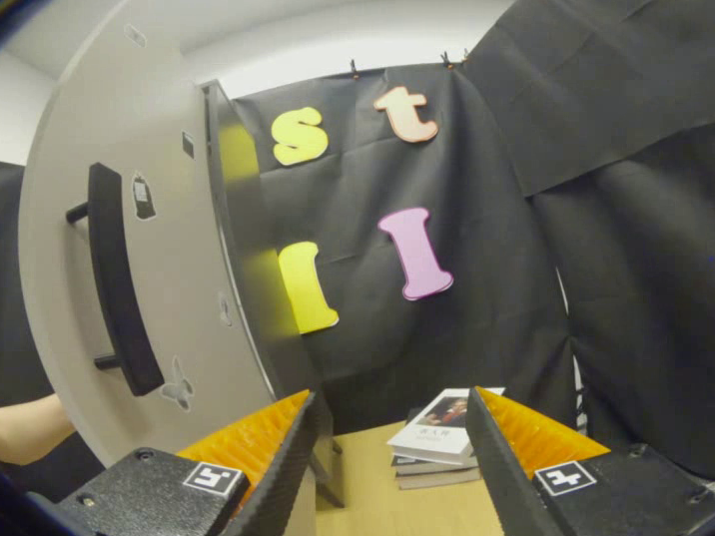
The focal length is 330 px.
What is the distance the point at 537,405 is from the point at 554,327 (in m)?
0.309

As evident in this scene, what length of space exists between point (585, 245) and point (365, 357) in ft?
2.307

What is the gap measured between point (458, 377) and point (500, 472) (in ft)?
2.878

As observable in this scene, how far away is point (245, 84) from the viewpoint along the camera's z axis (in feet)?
3.513

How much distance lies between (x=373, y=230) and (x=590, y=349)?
2.521 feet

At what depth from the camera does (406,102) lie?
0.957m

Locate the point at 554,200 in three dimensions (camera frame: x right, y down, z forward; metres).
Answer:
(0.537, -0.216, 0.738)

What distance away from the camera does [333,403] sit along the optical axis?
879 millimetres

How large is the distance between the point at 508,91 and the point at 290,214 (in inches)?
32.13

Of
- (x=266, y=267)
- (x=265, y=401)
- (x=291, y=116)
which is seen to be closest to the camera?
(x=265, y=401)

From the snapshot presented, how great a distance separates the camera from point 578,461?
0.197ft

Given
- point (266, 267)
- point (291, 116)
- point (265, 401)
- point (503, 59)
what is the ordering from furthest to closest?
point (291, 116) → point (503, 59) → point (266, 267) → point (265, 401)

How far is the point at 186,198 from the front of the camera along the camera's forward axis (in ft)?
1.074

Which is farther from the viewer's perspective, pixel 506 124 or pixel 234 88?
pixel 234 88

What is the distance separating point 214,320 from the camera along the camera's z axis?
1.063 feet

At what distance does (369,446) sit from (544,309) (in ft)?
2.188

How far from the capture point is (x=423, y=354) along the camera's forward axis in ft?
2.877

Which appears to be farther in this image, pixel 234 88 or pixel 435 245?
pixel 234 88

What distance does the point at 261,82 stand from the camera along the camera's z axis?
1062mm

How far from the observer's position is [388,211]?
3.018ft

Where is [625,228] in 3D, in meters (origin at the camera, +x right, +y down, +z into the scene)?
(0.609, -0.108, 0.537)

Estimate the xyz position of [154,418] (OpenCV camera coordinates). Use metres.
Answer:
(-0.134, 0.108, 0.153)
